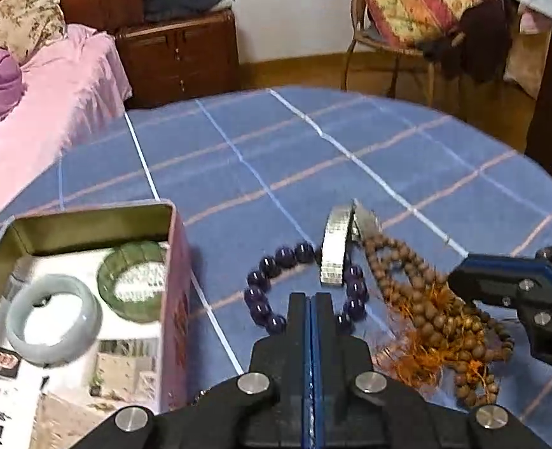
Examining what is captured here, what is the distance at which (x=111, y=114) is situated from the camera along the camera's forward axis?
1228mm

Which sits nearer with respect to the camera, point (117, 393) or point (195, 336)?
point (117, 393)

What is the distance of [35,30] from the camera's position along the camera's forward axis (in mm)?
1234

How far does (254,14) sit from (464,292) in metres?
2.077

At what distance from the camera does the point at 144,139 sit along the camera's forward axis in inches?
16.24

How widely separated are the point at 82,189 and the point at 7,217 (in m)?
0.088

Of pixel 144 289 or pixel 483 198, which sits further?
pixel 483 198

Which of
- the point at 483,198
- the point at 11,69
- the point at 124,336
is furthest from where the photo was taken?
the point at 11,69

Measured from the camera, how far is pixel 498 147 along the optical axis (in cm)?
36.8

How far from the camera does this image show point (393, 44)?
4.211ft

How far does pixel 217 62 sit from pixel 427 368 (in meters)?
1.677

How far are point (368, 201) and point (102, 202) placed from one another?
242 mm

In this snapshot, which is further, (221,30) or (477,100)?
(477,100)

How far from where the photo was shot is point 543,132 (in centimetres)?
110.2

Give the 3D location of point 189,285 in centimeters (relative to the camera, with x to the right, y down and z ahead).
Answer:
(-6.1, 4.3, 26.8)

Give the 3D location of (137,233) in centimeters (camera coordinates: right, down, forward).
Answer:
(-10.5, 0.7, 28.4)

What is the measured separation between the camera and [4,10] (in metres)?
1.201

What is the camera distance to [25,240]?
0.278 m

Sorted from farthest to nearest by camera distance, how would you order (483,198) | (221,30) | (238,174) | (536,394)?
(221,30)
(238,174)
(483,198)
(536,394)

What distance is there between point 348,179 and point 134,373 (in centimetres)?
24.1

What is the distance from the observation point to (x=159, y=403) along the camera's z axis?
156mm

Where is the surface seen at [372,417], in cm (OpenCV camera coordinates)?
(1.9, 3.9, 7.1)

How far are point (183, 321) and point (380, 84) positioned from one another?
76.47 inches
